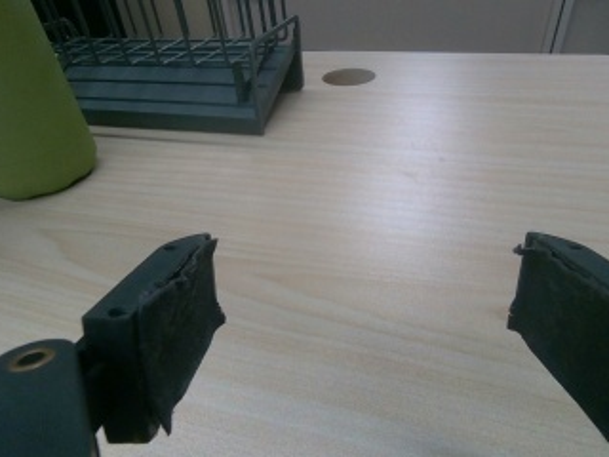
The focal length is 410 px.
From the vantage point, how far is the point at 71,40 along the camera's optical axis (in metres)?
0.390

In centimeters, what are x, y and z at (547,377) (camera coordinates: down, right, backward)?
(5.1, 8.3, -13.5)

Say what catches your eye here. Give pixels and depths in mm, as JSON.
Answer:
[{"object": "rack", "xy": [183, 65], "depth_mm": 344}]

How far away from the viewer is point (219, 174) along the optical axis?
10.32 inches

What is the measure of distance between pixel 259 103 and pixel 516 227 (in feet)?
0.621

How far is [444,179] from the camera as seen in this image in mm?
235

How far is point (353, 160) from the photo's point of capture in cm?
26.1

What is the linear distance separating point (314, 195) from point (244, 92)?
0.384ft

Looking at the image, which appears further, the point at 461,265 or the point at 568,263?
the point at 461,265

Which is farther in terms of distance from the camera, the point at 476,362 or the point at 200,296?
the point at 476,362

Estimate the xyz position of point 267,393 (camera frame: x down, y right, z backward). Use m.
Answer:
(0.056, -0.012, -0.141)

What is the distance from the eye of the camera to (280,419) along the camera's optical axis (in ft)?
0.435

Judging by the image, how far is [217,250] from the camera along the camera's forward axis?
202 millimetres

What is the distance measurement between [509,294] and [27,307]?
8.04 inches

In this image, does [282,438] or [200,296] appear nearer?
[200,296]

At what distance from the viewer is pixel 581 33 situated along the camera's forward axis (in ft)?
4.186

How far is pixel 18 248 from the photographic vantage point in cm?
21.9

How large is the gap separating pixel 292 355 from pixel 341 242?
2.60 inches
